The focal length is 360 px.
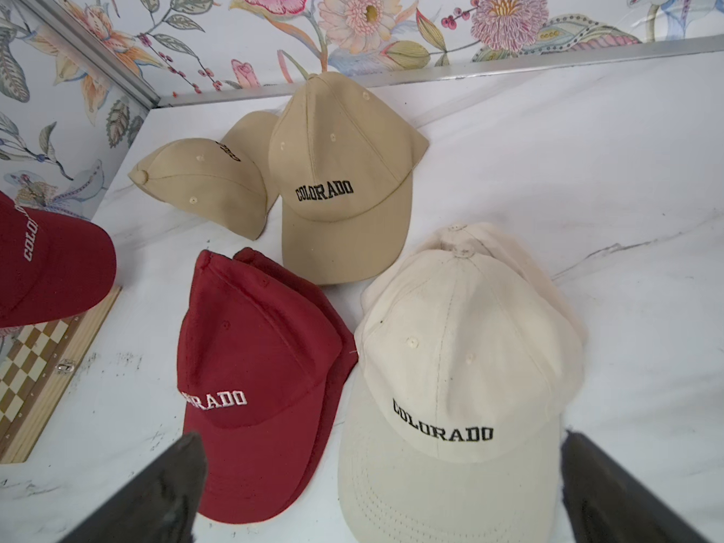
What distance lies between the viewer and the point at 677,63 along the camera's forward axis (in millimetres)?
356

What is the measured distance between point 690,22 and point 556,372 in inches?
16.46

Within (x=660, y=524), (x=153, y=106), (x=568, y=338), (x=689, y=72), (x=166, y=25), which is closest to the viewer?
(x=660, y=524)

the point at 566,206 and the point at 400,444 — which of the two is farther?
the point at 566,206

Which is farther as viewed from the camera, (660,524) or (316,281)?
(316,281)

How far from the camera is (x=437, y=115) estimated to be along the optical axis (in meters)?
0.454

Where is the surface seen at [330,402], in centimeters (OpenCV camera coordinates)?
(-3.0, 11.9, 36.9)

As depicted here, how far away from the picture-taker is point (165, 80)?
71.8cm

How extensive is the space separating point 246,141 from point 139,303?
0.269m

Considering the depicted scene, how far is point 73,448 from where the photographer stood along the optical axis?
502 millimetres

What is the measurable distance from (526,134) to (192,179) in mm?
398

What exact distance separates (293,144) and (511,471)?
0.350 meters

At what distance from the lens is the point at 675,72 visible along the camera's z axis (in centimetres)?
35.3

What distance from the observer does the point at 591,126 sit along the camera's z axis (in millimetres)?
369

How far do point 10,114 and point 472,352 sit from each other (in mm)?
800

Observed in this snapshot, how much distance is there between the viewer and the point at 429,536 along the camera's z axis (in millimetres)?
276

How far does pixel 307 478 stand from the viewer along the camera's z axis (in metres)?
0.353

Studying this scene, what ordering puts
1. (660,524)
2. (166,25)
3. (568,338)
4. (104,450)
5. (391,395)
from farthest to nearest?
(166,25)
(104,450)
(391,395)
(568,338)
(660,524)

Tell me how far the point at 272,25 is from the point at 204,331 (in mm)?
449

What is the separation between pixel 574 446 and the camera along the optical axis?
9.1 centimetres

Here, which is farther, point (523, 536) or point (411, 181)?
point (411, 181)

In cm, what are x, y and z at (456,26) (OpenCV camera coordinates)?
(12.6, -30.2, 45.7)

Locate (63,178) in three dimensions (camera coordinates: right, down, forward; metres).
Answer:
(-0.544, -0.161, 0.686)
